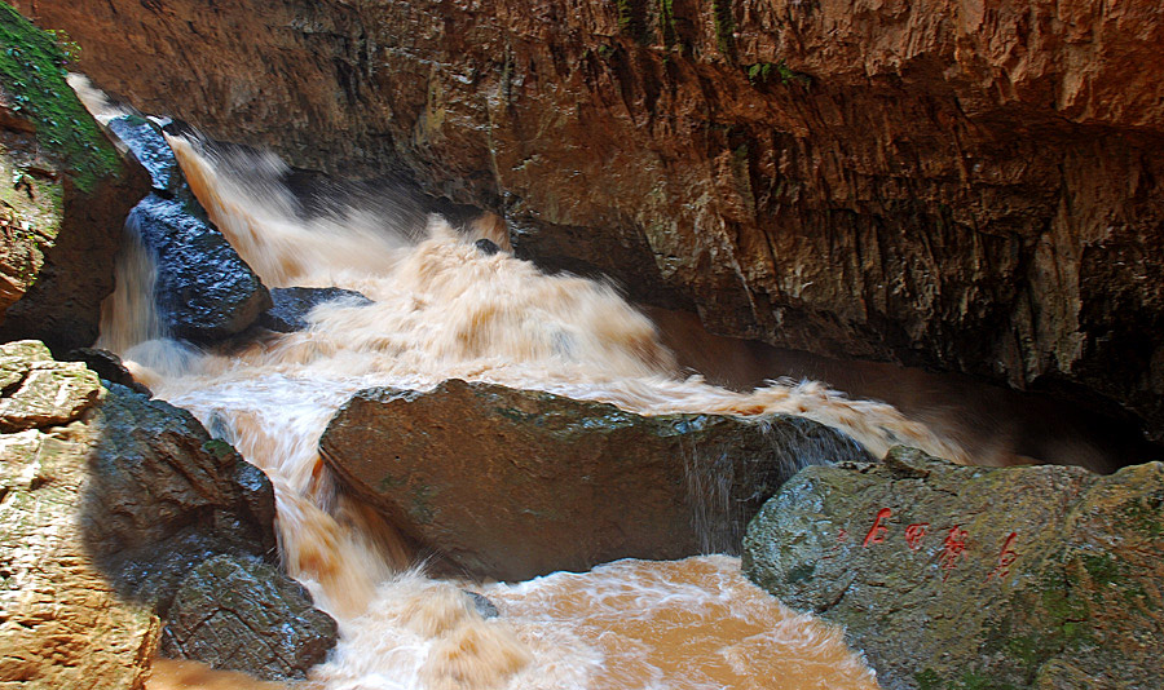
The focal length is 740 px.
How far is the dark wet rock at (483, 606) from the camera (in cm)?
400.4
